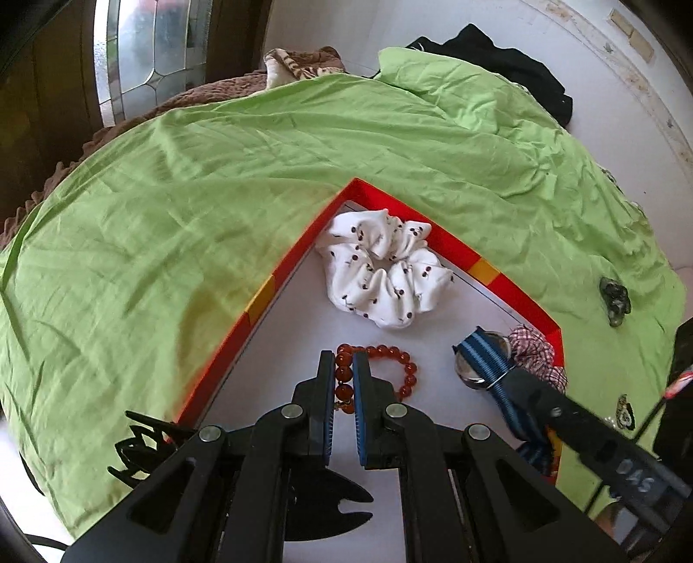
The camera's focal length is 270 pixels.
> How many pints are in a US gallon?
There are 8 pints in a US gallon.
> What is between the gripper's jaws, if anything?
Seemingly part of a bead bracelet
> How much distance separates the camera from the red-rimmed white tray @ 451,244? Give it in cm. Just the number.
21.2
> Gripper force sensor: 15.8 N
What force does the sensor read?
15.8 N
> The red checked scrunchie @ 535,351 — depth? Give it in cm. Just the number.
17.7
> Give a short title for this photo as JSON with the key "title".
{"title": "Gripper Over a Tray of Accessories"}
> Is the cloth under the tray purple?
No, the cloth is green.
